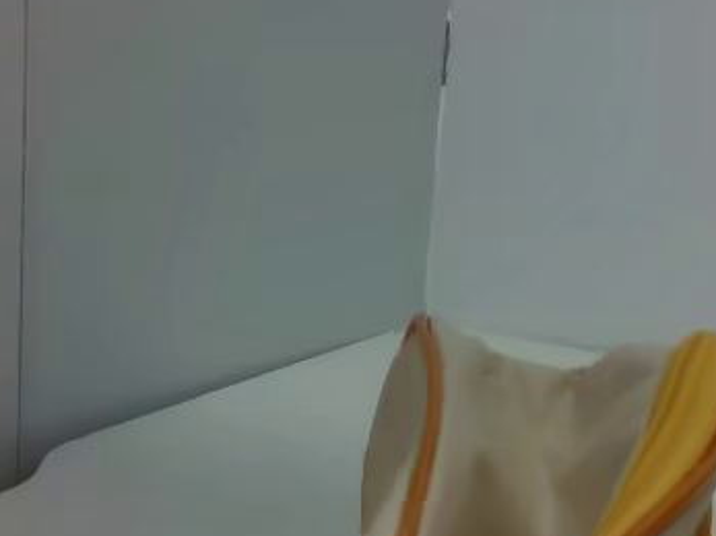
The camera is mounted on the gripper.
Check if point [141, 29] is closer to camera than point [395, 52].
Yes

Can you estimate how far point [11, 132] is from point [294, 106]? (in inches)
Estimated: 9.3 in.

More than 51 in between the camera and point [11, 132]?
No

